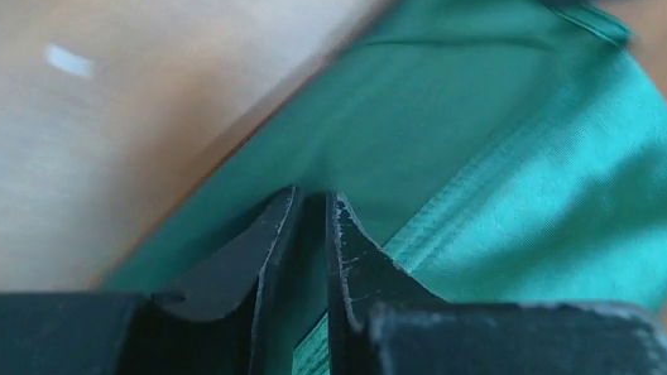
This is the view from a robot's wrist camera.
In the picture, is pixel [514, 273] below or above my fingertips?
below
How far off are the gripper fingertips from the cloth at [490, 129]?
2.6 in
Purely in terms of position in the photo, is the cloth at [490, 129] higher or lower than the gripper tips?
higher
